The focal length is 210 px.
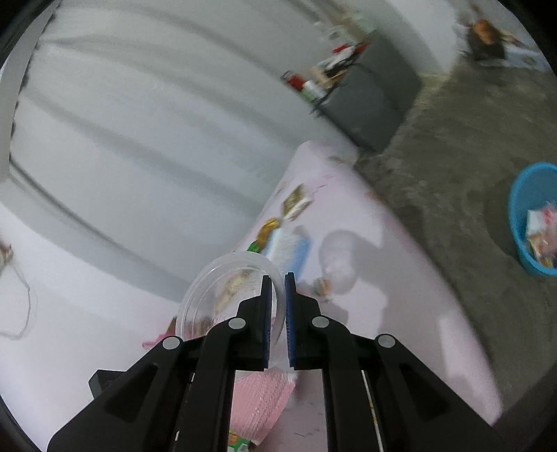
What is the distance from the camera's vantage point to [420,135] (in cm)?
77.0

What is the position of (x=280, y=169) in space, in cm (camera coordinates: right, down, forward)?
(1.8, -30.5, 103.4)

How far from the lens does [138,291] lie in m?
1.175

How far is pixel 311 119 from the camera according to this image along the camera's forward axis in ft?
3.118

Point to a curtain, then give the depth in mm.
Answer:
[115,138], 729 mm

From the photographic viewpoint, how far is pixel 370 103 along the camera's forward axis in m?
0.799

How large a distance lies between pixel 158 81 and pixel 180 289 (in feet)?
4.189

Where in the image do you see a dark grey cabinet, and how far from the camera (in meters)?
(368,104), 0.799 meters

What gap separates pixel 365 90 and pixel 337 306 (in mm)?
937

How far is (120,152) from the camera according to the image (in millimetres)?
770

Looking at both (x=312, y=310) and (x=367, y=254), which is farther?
(x=367, y=254)

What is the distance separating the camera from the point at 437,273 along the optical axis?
0.644 ft

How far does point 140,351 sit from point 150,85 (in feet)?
6.269

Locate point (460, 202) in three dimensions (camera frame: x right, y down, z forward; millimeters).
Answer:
(634, -98, 538)

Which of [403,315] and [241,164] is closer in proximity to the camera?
[403,315]

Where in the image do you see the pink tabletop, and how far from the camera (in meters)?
[411,278], 0.205 meters

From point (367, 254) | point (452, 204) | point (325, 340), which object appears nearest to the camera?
point (325, 340)

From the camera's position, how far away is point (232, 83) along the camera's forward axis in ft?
2.553

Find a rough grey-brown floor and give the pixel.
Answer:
(463, 181)

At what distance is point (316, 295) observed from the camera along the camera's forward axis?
32.3 cm

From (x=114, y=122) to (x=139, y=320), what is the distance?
1.332 meters
